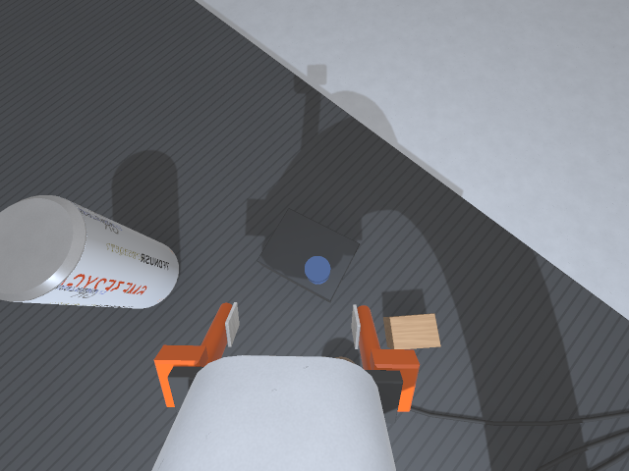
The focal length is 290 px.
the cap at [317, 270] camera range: 9.3 inches.
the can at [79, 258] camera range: 6.6 inches.
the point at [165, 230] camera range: 11.7 inches.
